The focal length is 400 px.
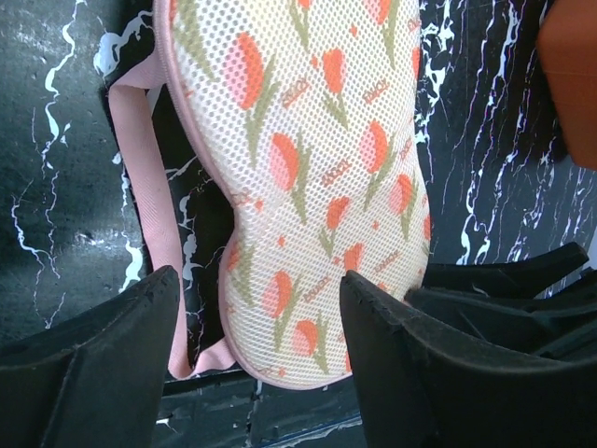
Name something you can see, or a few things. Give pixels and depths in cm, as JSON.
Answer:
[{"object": "pink strap", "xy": [151, 204], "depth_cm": 21.6}]

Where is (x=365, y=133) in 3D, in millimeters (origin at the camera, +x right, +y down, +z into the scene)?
(38, -52, 237)

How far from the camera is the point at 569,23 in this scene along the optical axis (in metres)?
0.39

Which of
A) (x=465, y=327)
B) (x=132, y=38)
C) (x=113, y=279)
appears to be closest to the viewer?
(x=132, y=38)

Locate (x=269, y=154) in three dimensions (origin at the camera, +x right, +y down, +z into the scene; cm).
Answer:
(-1.4, -3.3, 19.4)

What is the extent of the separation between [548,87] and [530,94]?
28mm

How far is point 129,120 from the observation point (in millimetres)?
199

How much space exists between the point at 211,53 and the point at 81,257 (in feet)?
0.40

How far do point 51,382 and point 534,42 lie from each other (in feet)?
1.65

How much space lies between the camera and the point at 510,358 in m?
0.07

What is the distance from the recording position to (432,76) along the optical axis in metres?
0.34

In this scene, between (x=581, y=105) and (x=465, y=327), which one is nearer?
(x=465, y=327)

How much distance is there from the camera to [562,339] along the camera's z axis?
0.26 m

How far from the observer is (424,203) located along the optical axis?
0.996ft

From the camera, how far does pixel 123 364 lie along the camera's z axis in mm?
88

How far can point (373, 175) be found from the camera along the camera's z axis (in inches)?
9.85

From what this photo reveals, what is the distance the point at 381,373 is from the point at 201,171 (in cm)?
16.7

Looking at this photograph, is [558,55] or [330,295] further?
[558,55]
